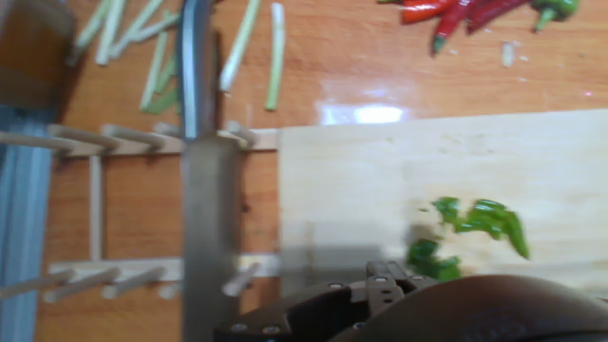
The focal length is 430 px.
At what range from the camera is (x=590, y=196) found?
1.218 feet

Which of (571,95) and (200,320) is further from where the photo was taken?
(571,95)

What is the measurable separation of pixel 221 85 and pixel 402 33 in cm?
17.5

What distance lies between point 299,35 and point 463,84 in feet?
0.519

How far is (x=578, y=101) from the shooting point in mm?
389

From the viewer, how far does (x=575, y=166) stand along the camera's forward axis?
37.3cm

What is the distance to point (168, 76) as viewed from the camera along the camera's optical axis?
40.8 centimetres

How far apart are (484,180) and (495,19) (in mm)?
150

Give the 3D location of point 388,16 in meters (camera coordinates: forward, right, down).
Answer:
(0.402, 0.073, -0.146)

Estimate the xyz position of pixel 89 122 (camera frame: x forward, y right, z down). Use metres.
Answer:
(0.417, -0.213, -0.049)

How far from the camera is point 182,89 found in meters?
0.311

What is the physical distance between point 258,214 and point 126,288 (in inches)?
5.23

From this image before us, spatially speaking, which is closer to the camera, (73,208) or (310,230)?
(310,230)

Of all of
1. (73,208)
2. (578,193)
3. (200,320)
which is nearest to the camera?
(200,320)

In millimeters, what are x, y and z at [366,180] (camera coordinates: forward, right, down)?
(382, 50, 6)

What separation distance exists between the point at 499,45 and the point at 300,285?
0.283m

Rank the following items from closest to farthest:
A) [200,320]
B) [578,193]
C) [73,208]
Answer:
[200,320], [578,193], [73,208]

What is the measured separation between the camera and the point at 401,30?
40.1 centimetres

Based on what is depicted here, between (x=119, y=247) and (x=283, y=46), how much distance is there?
0.810 feet

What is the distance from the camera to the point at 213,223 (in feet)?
1.040

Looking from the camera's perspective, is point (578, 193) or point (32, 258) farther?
point (32, 258)

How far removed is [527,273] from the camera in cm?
37.2

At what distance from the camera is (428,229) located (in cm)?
37.7
